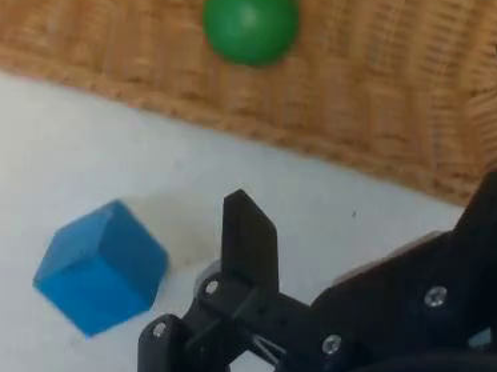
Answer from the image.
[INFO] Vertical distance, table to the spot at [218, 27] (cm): 4.8
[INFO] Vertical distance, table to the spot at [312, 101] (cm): 4.3
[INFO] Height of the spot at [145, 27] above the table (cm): 2.9
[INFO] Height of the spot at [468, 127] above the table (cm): 2.8
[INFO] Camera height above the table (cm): 37.8
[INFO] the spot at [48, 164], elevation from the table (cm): 0.0
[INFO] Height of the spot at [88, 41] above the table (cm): 4.6
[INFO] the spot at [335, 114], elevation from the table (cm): 4.7
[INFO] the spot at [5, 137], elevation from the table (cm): 0.0
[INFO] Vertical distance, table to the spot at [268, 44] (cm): 5.0
